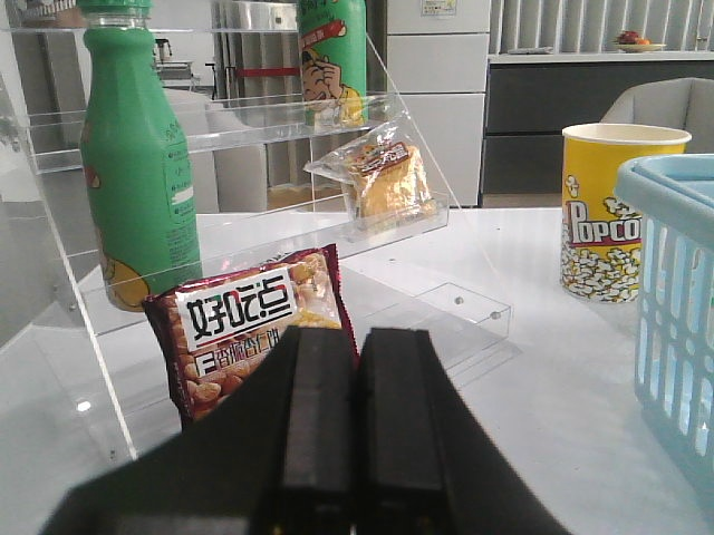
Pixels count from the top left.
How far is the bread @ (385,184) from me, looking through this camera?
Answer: around 0.496m
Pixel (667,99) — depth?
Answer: around 1.596m
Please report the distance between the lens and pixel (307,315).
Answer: around 0.390m
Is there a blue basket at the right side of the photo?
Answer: Yes, there is.
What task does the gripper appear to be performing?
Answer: Handling packaged snacks at a shelf
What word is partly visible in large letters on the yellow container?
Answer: "Popco", in white letters
